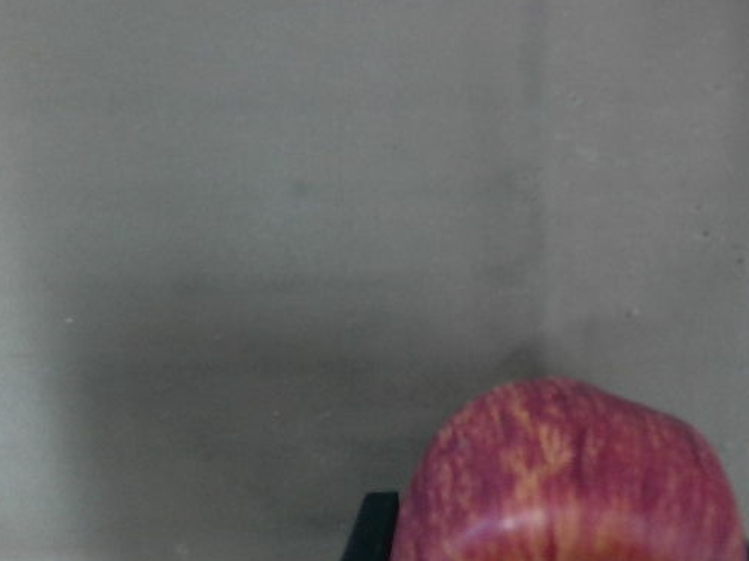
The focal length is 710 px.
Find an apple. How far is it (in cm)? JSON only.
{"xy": [568, 529], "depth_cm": 10.0}
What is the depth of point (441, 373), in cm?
14.9
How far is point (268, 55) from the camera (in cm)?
13.5
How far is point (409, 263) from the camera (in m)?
0.144
